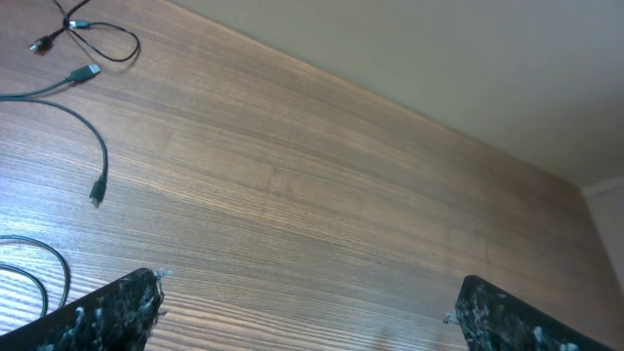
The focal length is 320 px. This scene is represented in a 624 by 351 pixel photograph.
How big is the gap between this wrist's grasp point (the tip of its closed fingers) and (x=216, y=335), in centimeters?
35.0

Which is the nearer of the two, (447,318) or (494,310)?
(494,310)

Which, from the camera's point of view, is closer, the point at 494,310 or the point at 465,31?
the point at 494,310

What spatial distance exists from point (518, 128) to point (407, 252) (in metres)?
0.48

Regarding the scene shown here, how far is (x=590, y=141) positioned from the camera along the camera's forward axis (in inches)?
31.53

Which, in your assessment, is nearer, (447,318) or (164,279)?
(164,279)

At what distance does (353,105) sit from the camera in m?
0.68

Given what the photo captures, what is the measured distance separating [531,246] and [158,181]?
795mm

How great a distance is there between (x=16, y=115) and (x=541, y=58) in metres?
0.88

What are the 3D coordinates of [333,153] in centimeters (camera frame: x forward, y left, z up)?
(59.7, -4.0, 4.3)

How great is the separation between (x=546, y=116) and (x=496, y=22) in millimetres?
314

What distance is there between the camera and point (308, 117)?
613 millimetres

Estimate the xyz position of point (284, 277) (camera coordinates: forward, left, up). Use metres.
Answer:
(0.451, 0.040, -0.144)

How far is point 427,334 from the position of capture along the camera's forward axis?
0.51 metres

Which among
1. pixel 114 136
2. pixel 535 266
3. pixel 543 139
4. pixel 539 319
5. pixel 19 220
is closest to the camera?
pixel 539 319

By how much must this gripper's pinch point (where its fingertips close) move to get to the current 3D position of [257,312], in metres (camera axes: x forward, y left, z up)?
(0.320, 0.071, -0.146)

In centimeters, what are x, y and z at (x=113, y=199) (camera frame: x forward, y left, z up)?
(40.4, 25.6, -3.0)

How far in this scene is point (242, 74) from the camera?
0.59 metres

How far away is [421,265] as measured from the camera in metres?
0.56

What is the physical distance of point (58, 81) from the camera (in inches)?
17.40

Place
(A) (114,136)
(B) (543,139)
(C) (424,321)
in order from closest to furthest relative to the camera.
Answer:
1. (A) (114,136)
2. (C) (424,321)
3. (B) (543,139)

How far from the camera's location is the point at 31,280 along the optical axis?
33.5cm

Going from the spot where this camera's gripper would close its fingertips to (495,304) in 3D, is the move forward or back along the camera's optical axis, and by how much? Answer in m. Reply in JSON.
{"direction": "back", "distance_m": 0.018}

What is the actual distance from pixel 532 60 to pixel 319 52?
43.0 centimetres

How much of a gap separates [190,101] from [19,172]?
0.24 m

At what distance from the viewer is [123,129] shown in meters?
0.45

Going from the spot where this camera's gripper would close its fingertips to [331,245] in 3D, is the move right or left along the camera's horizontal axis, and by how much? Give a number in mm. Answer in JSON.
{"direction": "right", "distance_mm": 32}
